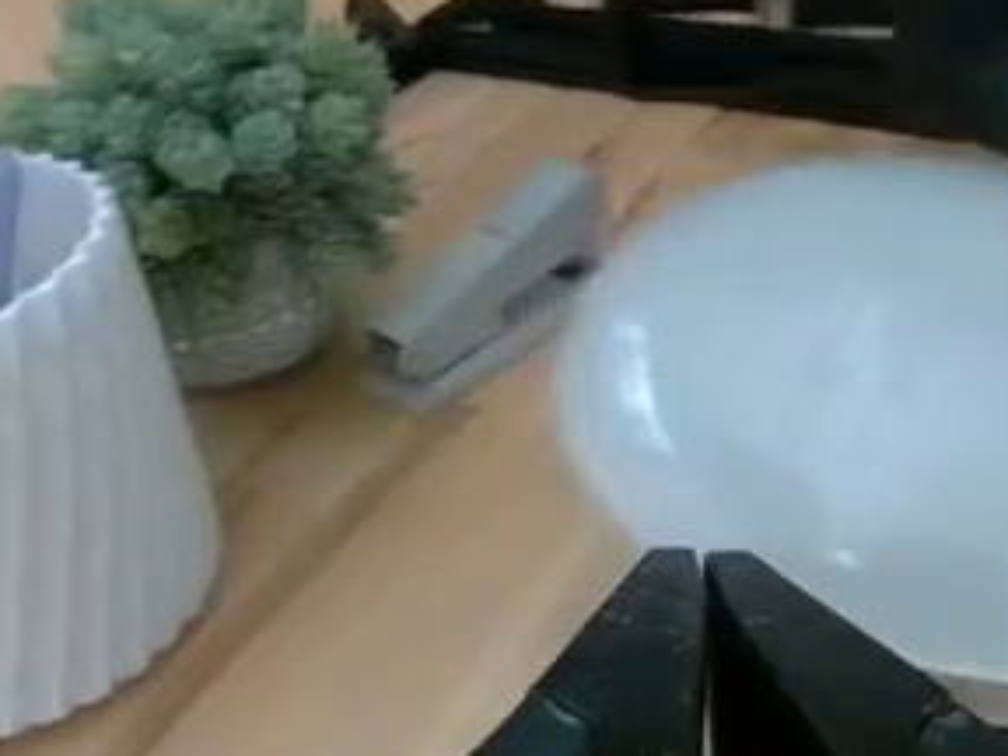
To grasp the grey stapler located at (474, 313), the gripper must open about 0.048 metres.
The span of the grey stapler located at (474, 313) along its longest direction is 0.116 metres.
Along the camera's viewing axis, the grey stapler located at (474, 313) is 0.412 metres out.
